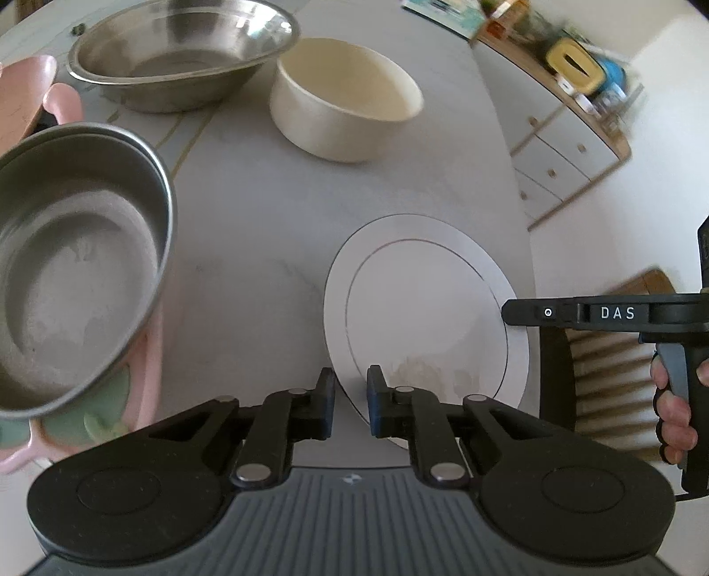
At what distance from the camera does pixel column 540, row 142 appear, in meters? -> roughly 0.745 meters
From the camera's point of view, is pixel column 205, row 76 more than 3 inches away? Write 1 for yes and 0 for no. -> 1
